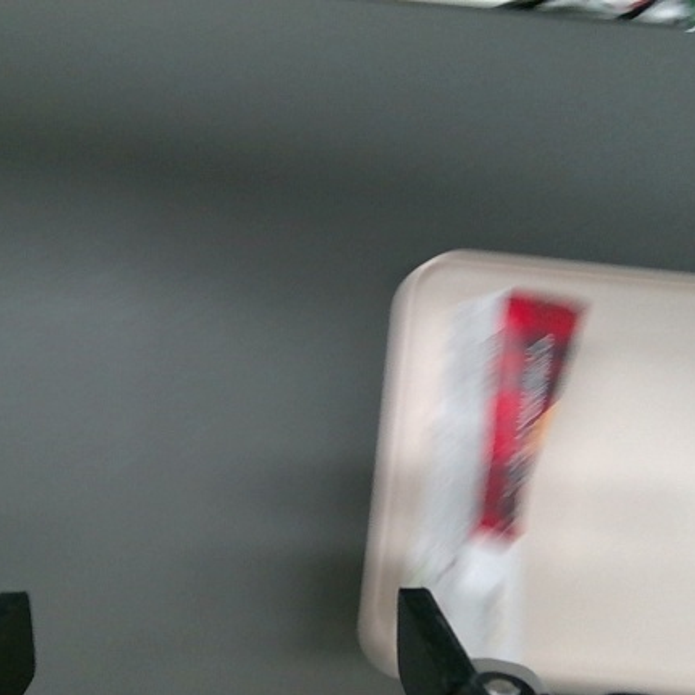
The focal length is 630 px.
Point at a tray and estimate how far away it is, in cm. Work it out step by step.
Pixel: (639, 534)
Endpoints: (560, 690), (605, 268)
Size in the image = √((605 − 560)² + (690 − 268)²) = 424 px
True size ≈ 27.3 cm
Distance = focal length × true size ÷ size in the image = 630 × 27.3 ÷ 424 = 40.6 cm
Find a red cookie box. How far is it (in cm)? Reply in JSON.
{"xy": [511, 437], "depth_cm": 37.9}
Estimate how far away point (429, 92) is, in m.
0.393
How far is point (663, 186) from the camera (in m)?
0.395
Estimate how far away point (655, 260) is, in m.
0.396
